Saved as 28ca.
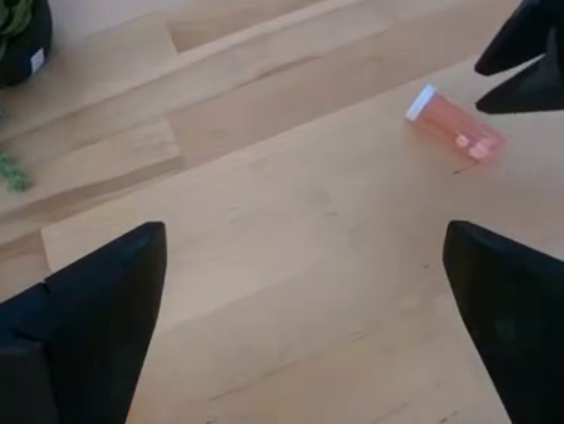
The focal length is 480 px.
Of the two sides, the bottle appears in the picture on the right.
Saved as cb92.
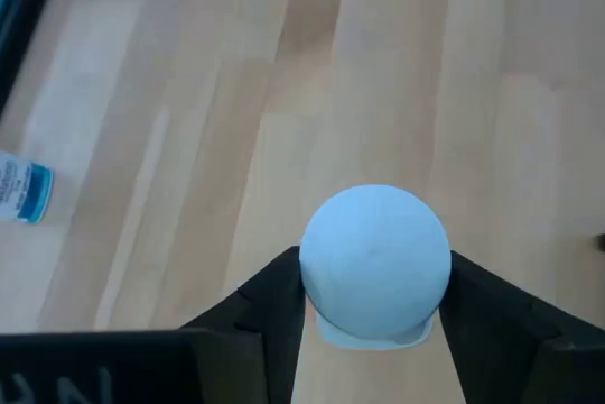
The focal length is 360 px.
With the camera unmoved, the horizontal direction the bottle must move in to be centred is right.
